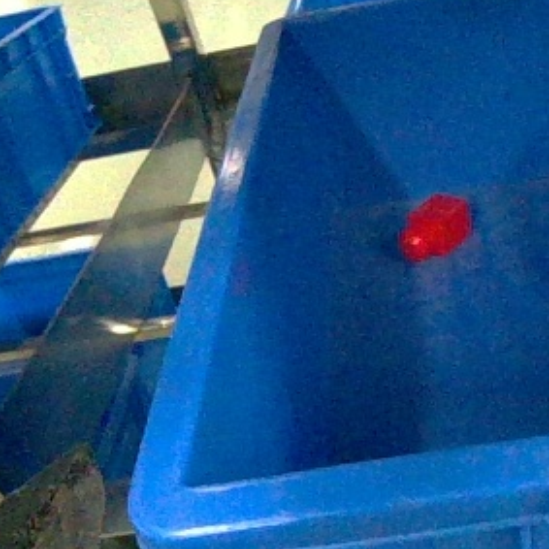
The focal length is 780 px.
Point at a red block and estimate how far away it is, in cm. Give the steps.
Location: (437, 227)
Edge pixels: (400, 245), (470, 210)
Size in the image = √((470 − 400)² + (245 − 210)²) = 78 px
Real size ≈ 6.4 cm
Depth = focal length × real size ÷ size in the image = 780 × 6.4 ÷ 78 = 64.0 cm
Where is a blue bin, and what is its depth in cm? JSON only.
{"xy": [497, 482], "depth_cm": 19.9}
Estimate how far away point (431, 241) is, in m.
0.601
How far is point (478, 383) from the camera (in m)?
0.495
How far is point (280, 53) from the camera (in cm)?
56.1
